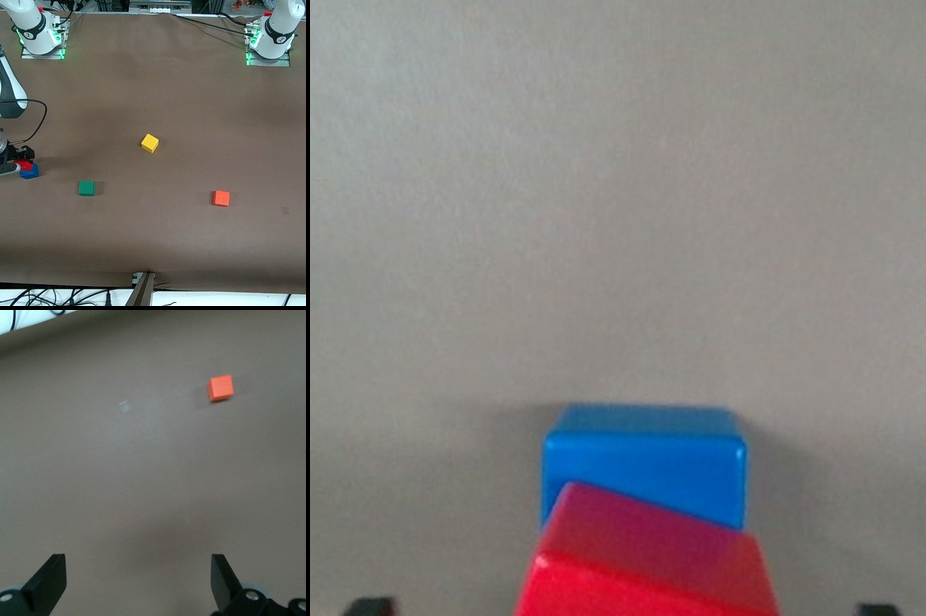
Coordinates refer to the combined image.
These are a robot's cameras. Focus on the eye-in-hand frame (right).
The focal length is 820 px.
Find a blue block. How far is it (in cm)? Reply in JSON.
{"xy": [642, 459], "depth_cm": 19.9}
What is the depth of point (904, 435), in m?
0.248
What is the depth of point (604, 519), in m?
0.178
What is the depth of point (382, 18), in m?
0.235
